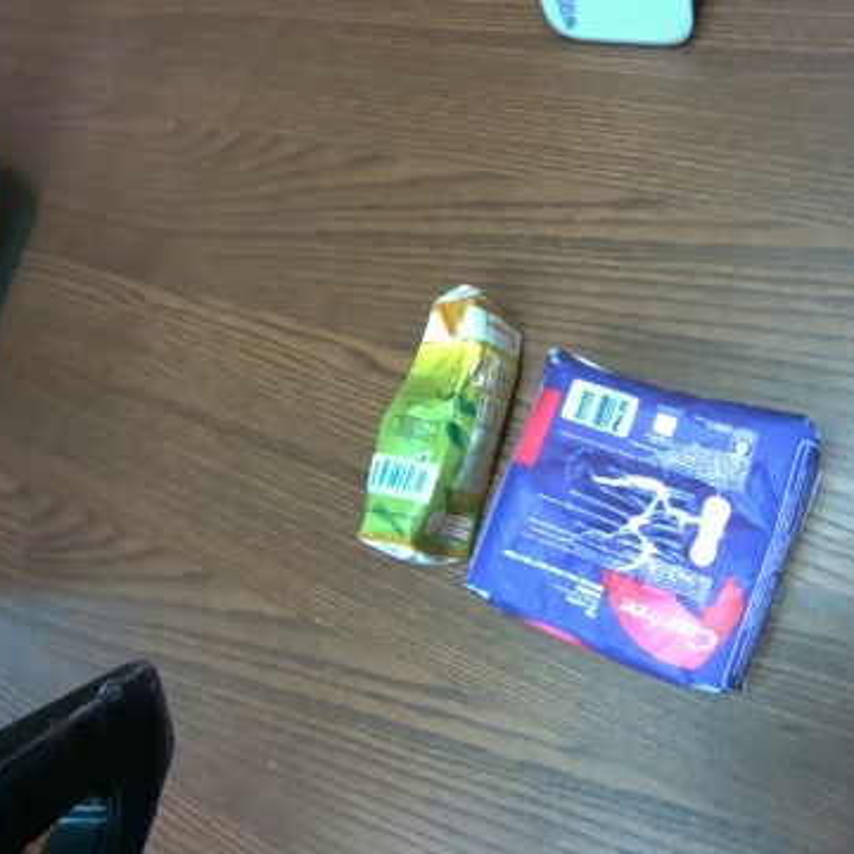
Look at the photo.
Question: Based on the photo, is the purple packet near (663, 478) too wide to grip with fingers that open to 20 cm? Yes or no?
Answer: no

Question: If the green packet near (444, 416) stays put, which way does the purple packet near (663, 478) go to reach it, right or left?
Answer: left

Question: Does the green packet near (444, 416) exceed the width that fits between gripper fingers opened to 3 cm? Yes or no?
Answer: yes

